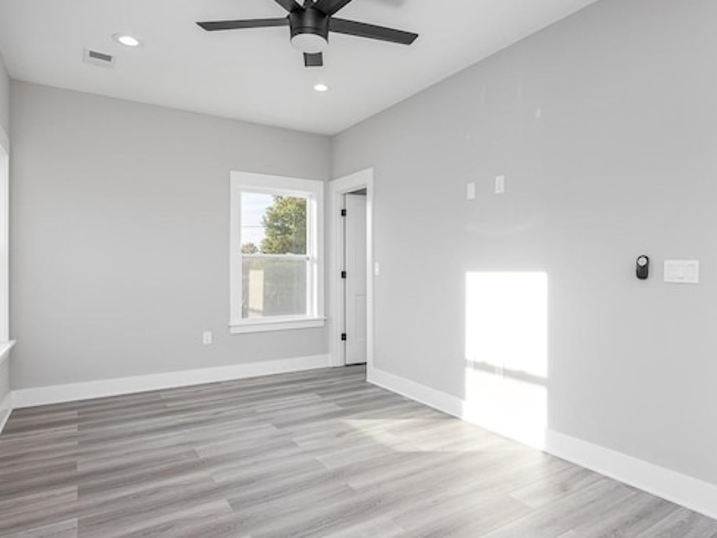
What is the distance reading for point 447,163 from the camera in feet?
12.9

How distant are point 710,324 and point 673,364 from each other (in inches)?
10.9

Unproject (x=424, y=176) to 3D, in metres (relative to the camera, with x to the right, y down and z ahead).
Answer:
(0.58, -0.80, 4.22)

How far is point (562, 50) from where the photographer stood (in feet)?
9.71

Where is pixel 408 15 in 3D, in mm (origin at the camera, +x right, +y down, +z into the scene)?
(310, -1553, 2977)

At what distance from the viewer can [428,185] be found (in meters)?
4.16

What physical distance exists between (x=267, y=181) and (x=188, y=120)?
955 mm

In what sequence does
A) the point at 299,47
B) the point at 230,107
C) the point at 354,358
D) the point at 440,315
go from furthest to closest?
the point at 354,358
the point at 230,107
the point at 440,315
the point at 299,47

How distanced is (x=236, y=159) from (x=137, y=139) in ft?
3.05

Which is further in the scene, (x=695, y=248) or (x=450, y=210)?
(x=450, y=210)

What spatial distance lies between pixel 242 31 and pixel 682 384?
3.32m

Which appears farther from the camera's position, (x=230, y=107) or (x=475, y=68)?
(x=230, y=107)

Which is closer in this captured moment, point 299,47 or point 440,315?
point 299,47

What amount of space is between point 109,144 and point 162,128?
1.61ft

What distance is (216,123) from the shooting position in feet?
16.8

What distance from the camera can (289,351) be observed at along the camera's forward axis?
5.53m

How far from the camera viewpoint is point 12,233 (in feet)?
14.0

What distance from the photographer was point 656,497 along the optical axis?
7.91 feet

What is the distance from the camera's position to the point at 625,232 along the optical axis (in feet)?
8.52

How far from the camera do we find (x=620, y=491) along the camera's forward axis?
2487 millimetres

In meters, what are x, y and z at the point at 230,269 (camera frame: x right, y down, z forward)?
(-1.30, 0.00, 5.19)

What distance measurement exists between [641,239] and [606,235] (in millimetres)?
208

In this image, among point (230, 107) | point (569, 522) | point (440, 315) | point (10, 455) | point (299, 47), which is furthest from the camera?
point (230, 107)
